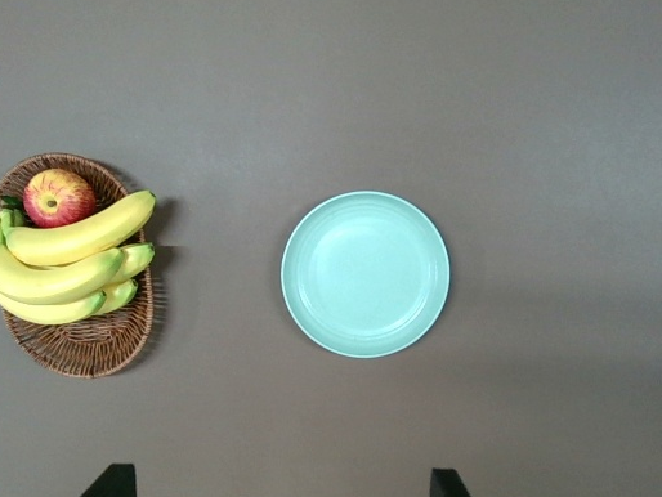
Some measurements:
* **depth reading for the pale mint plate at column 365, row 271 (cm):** 61.4
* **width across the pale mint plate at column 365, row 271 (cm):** 19.9
